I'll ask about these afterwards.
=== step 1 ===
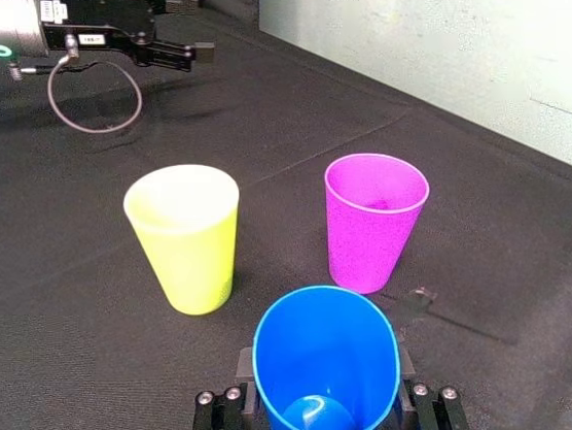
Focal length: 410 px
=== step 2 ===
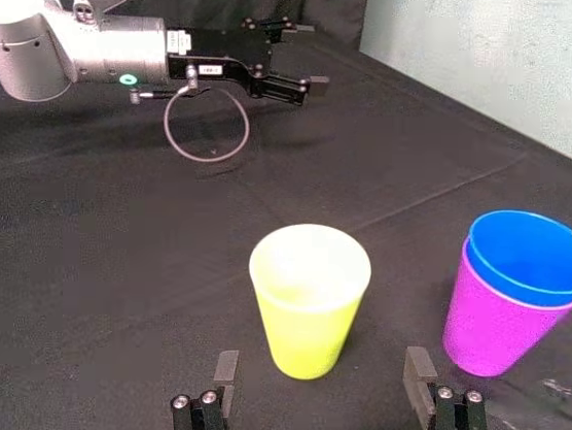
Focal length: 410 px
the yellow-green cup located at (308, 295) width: 58 mm.
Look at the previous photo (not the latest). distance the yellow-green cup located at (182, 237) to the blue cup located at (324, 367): 96 mm.
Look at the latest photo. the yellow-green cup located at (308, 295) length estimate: 88 mm.
